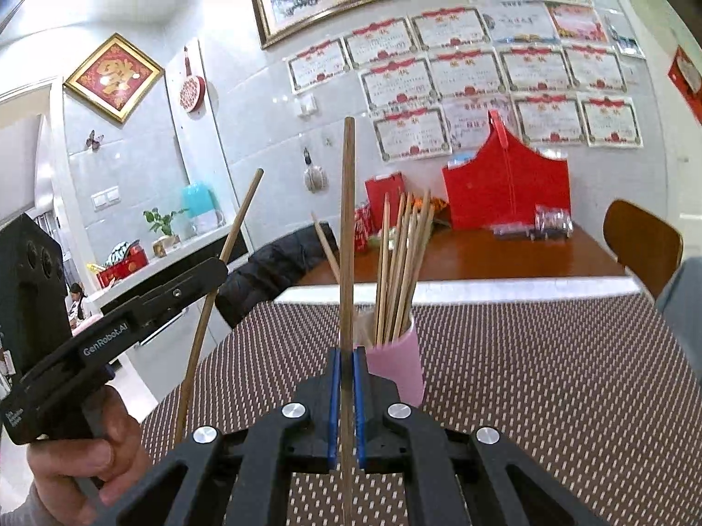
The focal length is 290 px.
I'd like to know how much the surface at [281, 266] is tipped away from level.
66°
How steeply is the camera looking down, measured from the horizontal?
19°
